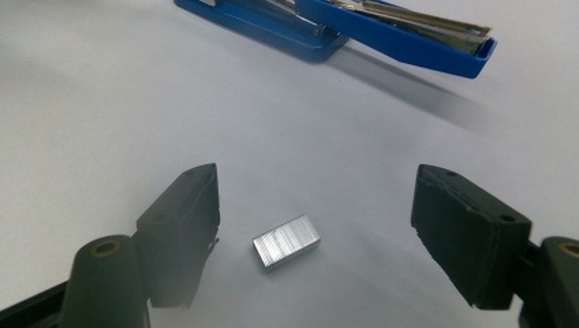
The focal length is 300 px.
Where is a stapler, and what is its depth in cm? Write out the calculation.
Position in the image: (306, 28)
Opposite edges: (202, 17), (494, 46)
Size in the image = sqrt((494 - 202)**2 + (46 - 17)**2) = 293 px
Physical size ~ 18.2 cm
Depth = focal length * physical size / size in the image = 300 * 18.2 / 293 = 18.6 cm
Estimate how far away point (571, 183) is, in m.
0.145
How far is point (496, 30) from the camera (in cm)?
22.1
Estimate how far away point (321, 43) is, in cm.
18.4
